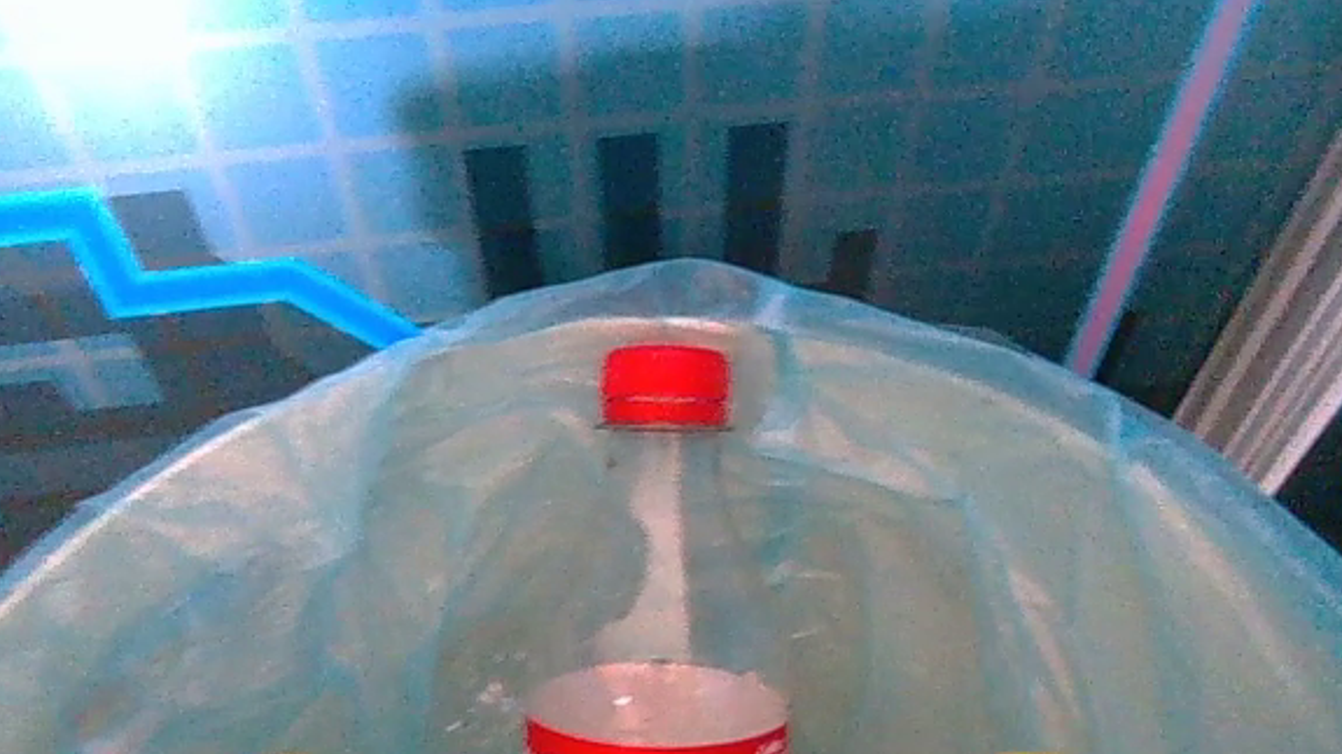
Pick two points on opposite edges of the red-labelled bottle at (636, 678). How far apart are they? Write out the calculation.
Physical span ≈ 5.5 cm
Edge pixels: (551, 678), (783, 678)
Span in the image = 783 - 551 = 232 px
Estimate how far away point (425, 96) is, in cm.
27.5
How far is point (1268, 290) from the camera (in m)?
0.358
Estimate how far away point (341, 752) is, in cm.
22.7
